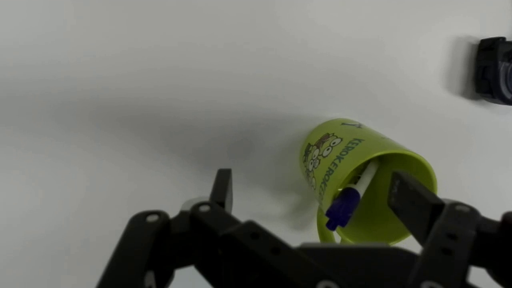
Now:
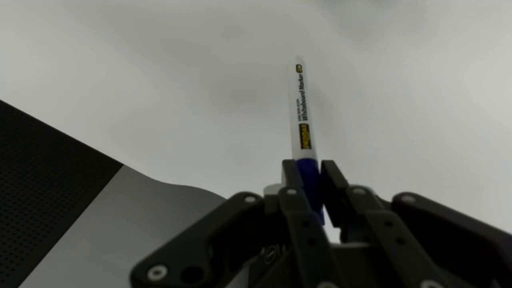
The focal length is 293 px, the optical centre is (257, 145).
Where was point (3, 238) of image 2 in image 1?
out of view
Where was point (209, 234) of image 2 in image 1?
on the gripper
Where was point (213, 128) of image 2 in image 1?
out of view
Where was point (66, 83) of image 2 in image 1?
out of view
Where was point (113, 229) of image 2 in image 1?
out of view
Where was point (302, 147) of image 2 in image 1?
moved
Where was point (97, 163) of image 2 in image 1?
out of view
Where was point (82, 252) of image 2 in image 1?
out of view
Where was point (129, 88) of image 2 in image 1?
out of view
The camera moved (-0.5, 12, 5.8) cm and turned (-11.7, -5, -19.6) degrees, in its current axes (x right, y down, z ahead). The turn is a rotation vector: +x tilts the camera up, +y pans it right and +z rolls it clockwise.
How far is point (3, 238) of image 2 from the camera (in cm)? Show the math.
Match in image 1: out of view, so can't triangulate
Depth ≈ 48.6 cm
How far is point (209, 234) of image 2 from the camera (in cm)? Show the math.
Match in image 1: it moves with the camera, so can't triangulate
Depth ≈ 9.8 cm
